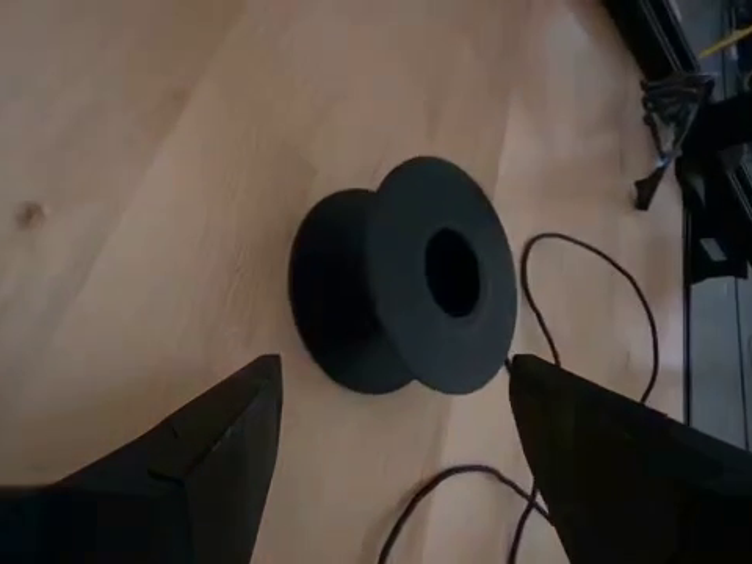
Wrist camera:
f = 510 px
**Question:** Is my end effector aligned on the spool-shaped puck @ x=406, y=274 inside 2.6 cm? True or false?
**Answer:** True

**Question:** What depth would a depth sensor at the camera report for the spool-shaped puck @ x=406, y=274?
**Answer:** 13.2 cm

